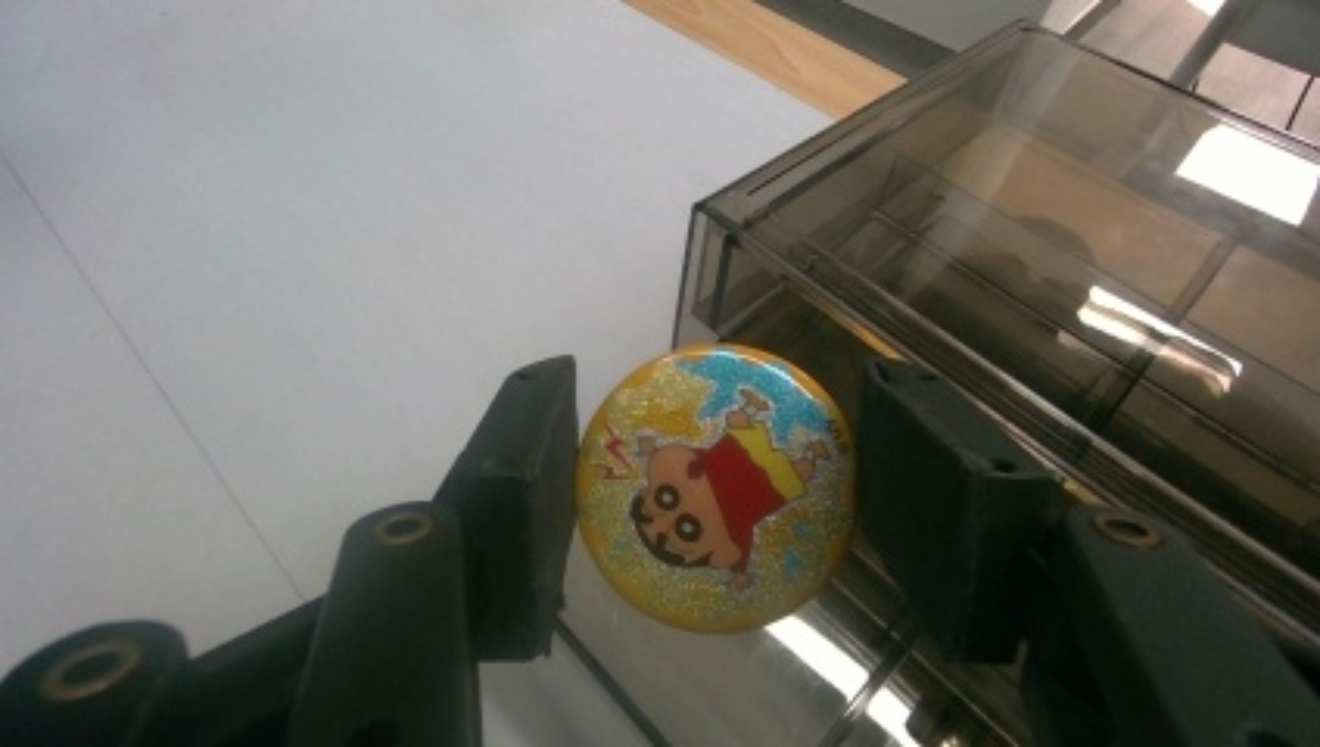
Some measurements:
> What's the round badge's width? Roughly is fine. Reply in plain English.
Best guess: 35 millimetres.
